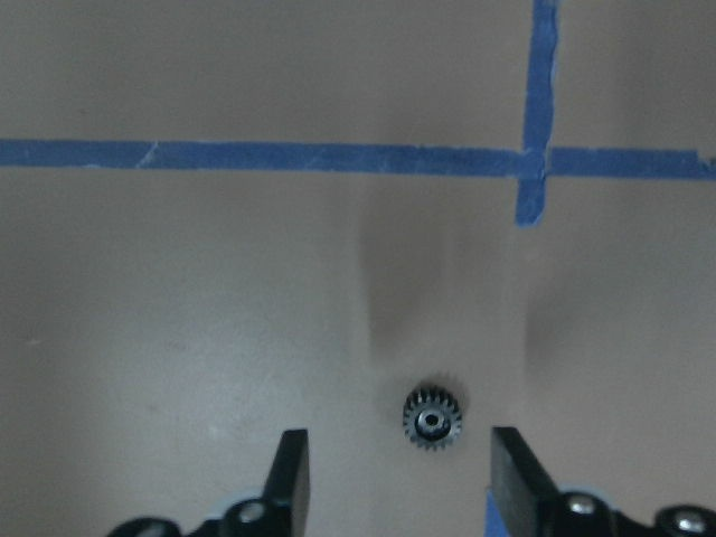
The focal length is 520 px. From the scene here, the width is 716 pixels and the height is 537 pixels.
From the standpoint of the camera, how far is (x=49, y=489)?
22.2cm

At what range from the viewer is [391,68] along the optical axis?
0.181 m

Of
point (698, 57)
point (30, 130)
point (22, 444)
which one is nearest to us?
point (698, 57)

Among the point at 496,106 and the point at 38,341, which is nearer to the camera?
the point at 496,106

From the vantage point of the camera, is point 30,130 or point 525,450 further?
point 30,130

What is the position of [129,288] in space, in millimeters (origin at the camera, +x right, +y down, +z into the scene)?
(-90, 8, 203)

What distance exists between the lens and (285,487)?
0.122 m

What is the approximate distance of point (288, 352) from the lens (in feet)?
0.665

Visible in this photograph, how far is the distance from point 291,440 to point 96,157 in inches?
5.11

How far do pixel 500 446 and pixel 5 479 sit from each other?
212 millimetres

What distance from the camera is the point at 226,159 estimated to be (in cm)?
19.2

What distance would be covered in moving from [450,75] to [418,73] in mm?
11

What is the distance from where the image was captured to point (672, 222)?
0.599ft

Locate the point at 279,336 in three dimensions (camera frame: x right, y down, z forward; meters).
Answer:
(-0.031, 0.026, 0.202)

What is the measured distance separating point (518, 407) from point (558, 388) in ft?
0.055

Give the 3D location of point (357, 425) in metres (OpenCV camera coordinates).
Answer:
(-0.001, 0.062, 0.205)

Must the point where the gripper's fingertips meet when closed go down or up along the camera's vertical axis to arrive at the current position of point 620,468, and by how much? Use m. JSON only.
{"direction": "down", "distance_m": 0.019}

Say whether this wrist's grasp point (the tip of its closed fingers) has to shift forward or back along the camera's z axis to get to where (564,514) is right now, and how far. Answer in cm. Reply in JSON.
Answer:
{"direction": "back", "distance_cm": 5.3}

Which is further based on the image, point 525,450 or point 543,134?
point 543,134

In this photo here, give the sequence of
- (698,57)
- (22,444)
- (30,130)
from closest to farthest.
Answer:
(698,57), (30,130), (22,444)

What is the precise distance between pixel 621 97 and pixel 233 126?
0.446 feet

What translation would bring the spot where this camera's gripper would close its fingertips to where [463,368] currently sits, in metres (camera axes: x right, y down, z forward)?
(0.028, -0.020, 0.038)

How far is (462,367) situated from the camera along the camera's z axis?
0.649 feet

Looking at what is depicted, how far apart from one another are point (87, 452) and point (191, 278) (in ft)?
0.296

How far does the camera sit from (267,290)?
199mm

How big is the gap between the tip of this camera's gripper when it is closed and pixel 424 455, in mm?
50

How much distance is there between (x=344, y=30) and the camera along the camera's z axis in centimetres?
18.0
